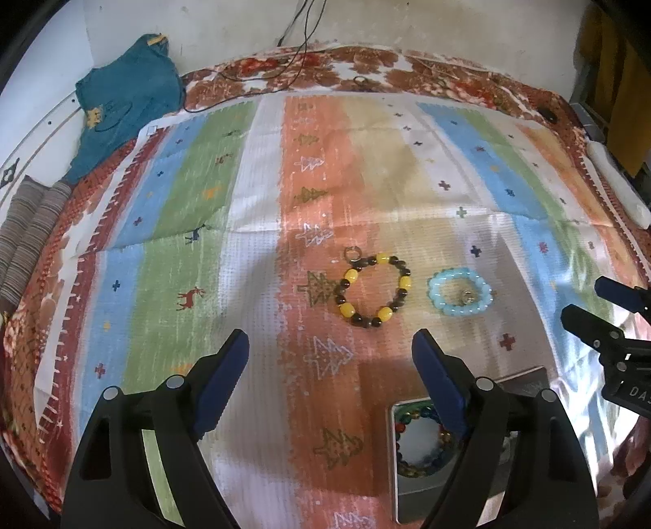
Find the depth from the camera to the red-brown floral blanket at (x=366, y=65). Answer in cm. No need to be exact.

57 cm.

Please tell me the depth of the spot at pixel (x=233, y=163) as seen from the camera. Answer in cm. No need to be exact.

34 cm.

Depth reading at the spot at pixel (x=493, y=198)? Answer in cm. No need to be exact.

31 cm.

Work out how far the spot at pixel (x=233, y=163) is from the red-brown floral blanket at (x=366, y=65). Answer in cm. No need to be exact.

57 cm.

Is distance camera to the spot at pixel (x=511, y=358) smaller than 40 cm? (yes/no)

Yes.

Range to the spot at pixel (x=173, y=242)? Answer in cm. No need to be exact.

27 cm.

